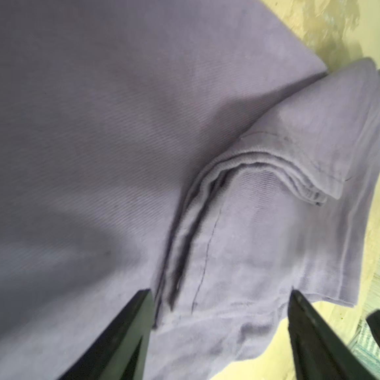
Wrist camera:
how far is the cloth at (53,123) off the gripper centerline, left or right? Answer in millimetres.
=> Something like 60 millimetres left.
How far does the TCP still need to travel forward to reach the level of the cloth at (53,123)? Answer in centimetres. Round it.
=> Approx. 2 centimetres.
